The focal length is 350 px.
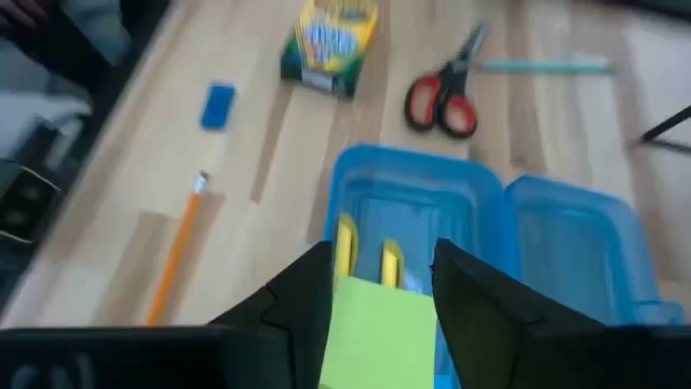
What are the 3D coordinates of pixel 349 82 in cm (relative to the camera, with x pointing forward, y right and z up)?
(32.7, -0.1, 10.6)

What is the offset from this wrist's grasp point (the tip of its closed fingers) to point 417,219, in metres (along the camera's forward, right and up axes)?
(0.193, 0.047, -0.003)

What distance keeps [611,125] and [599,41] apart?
0.438 ft

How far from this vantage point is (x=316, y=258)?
88 mm

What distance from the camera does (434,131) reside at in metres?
0.34

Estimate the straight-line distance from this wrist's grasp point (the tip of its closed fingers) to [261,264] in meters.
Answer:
0.18

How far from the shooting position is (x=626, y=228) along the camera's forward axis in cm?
32.0

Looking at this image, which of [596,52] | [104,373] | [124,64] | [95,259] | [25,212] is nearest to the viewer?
[104,373]

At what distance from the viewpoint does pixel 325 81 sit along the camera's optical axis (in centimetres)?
33.0

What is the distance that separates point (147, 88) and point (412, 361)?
32.0 cm

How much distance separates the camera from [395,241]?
29.0 cm

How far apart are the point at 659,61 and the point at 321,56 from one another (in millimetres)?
440

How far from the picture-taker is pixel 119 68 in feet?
1.04

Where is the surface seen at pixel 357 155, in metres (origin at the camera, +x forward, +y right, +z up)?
(0.282, 0.006, 0.032)

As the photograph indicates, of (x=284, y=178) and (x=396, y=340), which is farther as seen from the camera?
(x=284, y=178)

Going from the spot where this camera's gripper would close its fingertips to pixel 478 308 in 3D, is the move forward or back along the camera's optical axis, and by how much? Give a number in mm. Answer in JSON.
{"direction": "back", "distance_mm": 38}

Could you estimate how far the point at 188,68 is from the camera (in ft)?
1.08

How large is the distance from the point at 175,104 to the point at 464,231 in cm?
28.3

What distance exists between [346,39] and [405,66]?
76mm

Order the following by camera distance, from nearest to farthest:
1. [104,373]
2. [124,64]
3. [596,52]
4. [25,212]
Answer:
[104,373]
[25,212]
[124,64]
[596,52]

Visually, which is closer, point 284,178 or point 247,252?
point 247,252

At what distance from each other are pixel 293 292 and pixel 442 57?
37.9cm

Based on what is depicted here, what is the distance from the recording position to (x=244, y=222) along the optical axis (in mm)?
280

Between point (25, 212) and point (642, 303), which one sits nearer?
point (25, 212)

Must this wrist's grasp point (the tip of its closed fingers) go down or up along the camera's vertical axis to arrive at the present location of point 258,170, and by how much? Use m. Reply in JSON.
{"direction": "up", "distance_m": 0.040}

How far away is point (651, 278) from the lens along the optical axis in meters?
0.30

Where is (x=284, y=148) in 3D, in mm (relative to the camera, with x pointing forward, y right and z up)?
(312, -59, 42)
